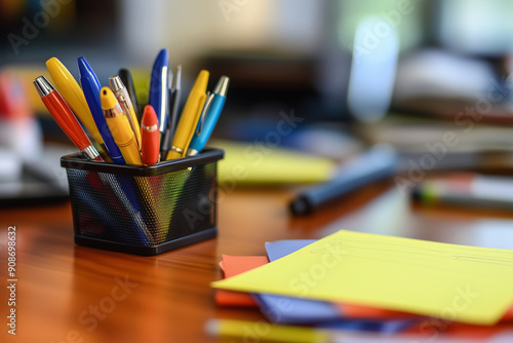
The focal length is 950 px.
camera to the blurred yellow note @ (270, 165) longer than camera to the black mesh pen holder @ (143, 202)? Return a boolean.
true
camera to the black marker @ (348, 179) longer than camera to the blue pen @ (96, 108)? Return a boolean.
true
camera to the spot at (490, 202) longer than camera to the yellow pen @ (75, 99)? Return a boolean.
true
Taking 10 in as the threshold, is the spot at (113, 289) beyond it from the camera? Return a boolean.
true
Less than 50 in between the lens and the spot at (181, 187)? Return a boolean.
true
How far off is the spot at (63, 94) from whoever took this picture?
approx. 0.626 m
